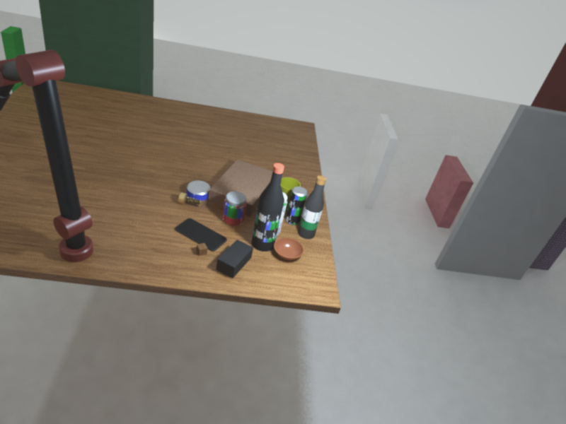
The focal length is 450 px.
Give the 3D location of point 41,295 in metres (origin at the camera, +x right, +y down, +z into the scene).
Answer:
(-1.228, 0.422, 2.273)

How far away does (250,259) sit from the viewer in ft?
4.566

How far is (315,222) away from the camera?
148.0cm

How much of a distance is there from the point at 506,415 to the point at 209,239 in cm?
181.0

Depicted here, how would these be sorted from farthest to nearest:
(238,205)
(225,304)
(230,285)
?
(225,304)
(238,205)
(230,285)

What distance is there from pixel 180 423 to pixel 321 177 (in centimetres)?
124.6

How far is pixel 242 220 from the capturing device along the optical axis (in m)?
1.505

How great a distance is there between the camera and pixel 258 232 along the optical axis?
1.393 metres

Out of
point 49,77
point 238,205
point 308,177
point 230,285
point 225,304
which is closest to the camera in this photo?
point 49,77

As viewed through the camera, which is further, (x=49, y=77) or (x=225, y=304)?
(x=225, y=304)

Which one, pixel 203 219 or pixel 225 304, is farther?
pixel 225 304

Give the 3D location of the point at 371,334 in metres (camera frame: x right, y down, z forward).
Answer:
(0.484, 0.675, 2.459)

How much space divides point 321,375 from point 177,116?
142.2 centimetres

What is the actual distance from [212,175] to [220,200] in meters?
0.190

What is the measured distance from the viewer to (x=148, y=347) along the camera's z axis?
2148 millimetres

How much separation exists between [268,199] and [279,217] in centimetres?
8.2

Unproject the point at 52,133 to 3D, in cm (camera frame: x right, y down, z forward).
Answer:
(-54.0, -18.5, 104.8)

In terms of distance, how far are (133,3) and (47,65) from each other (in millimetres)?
1760

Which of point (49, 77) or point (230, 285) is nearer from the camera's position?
point (49, 77)

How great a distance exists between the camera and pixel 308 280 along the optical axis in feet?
4.477

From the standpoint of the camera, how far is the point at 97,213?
1.433m

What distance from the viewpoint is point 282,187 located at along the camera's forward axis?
5.088ft

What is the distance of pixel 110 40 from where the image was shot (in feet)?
8.530
